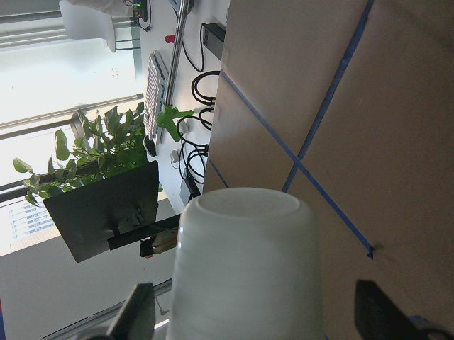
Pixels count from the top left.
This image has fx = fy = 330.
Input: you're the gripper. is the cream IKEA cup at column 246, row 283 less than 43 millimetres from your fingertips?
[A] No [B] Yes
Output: [B] Yes
